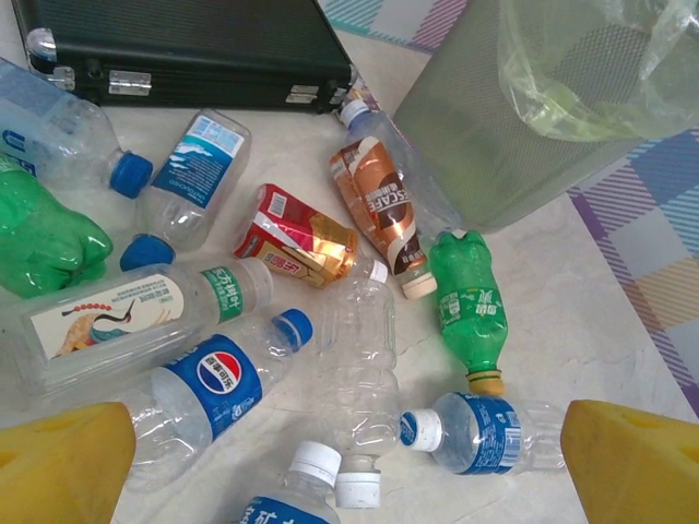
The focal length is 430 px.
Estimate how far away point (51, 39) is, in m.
0.302
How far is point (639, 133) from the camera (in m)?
0.358
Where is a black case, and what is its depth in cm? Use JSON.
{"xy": [190, 54], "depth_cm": 36.0}
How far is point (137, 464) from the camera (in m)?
0.221
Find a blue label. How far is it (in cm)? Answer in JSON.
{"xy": [216, 370], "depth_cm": 25.5}
